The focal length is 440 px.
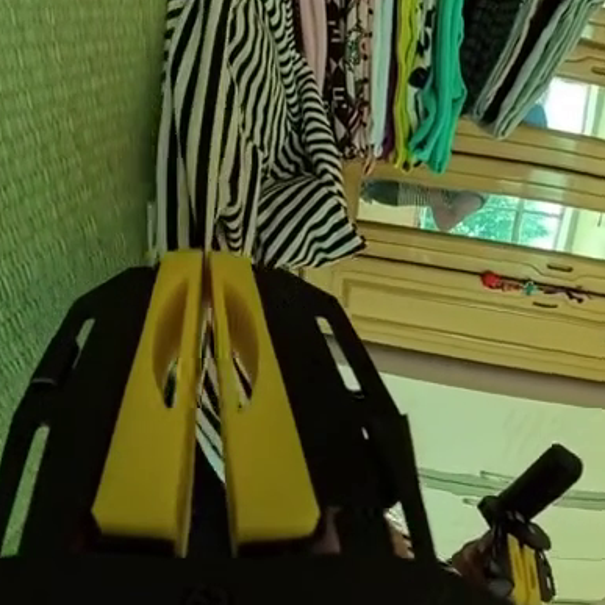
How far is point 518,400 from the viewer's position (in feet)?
5.579

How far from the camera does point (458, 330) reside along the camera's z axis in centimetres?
175.1

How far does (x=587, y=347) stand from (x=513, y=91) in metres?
1.157

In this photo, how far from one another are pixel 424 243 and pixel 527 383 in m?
0.720

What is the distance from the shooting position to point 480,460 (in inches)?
75.51

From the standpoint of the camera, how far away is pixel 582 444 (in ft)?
5.616

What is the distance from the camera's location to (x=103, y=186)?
0.209 meters

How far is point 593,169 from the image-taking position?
1.297m

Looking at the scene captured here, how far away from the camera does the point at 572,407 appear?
5.340 ft

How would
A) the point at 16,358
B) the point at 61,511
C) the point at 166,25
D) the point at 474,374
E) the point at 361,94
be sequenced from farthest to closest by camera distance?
1. the point at 474,374
2. the point at 361,94
3. the point at 166,25
4. the point at 16,358
5. the point at 61,511

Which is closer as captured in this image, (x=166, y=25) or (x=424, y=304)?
(x=166, y=25)

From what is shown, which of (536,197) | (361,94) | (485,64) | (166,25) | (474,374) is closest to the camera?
(166,25)

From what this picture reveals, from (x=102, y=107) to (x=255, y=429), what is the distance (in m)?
0.194

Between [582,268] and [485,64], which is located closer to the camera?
[485,64]

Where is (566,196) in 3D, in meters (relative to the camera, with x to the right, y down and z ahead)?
(0.931, -0.340, 1.378)

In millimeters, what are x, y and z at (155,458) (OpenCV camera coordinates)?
(-24, 27, 70)

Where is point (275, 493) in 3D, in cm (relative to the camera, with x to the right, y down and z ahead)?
(-0.3, 3.1, 6.9)

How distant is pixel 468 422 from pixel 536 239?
79.9cm

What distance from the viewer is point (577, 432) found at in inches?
66.40

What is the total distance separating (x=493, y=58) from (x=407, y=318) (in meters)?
1.108

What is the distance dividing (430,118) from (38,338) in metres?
0.503

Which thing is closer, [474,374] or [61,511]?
[61,511]

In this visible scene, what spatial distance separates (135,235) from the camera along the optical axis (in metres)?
0.243
